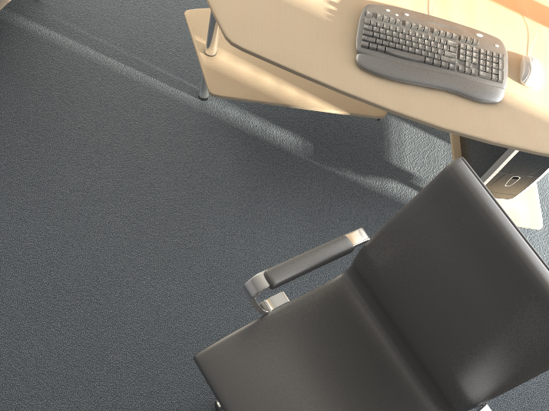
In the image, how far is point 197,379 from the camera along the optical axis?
2.23 m

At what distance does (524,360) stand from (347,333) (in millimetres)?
513

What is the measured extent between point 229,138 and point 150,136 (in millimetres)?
308

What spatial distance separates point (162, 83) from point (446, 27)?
1158 mm

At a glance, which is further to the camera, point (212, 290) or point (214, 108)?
point (214, 108)

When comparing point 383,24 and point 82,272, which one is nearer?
point 383,24

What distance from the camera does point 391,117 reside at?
9.42ft

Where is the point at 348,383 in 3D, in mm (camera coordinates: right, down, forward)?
(195, 470, 1787)

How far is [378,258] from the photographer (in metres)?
1.73

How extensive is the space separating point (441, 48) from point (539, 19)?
1.37 ft

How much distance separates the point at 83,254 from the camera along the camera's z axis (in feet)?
7.72

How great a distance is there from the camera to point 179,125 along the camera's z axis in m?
2.66

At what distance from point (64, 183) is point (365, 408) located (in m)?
1.36

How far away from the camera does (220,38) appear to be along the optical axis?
2528mm

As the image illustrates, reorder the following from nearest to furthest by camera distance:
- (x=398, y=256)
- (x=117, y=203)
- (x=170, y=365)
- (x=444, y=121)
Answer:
(x=398, y=256), (x=444, y=121), (x=170, y=365), (x=117, y=203)

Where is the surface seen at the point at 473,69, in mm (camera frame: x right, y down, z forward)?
(595, -407, 2049)

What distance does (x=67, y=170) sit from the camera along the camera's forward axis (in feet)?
8.15

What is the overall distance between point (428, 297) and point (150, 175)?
4.16ft

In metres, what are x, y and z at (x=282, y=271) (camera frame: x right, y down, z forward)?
(0.02, 0.16, 1.61)

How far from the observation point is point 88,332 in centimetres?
224

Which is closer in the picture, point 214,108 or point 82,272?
point 82,272

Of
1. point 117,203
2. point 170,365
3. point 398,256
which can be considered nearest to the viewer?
point 398,256

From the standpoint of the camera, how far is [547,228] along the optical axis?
2.76 m
